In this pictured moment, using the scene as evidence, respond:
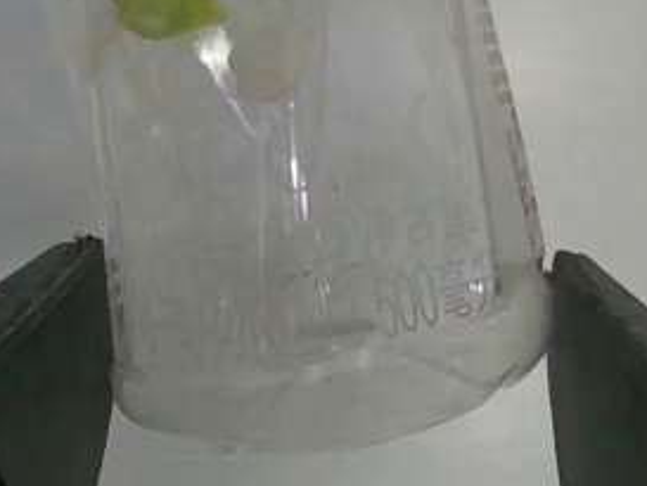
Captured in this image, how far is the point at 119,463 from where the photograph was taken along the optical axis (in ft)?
0.79

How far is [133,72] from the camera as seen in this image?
12.4cm

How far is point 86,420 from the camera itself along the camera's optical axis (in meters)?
0.13

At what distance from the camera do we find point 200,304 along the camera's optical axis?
0.12 metres

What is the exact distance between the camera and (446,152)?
12.5 cm

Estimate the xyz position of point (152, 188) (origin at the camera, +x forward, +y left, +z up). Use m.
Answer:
(0.126, 0.021, 0.007)

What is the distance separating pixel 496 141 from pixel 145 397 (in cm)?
5.4

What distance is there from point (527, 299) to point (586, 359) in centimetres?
1.6

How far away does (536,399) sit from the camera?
0.944ft

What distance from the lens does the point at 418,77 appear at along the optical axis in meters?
0.12

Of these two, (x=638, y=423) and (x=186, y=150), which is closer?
(x=638, y=423)

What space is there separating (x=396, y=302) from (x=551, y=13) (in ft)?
0.55

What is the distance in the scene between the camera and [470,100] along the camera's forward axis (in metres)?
0.13

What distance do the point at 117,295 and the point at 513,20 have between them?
0.17 meters

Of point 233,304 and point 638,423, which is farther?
point 233,304

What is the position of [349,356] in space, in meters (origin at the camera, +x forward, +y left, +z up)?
(0.124, -0.003, -0.013)

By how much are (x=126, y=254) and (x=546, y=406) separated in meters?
0.19

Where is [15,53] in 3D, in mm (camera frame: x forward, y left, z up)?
(216, 64, 40)

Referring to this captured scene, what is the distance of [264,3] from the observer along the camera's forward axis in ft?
0.40

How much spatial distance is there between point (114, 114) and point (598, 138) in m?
0.19
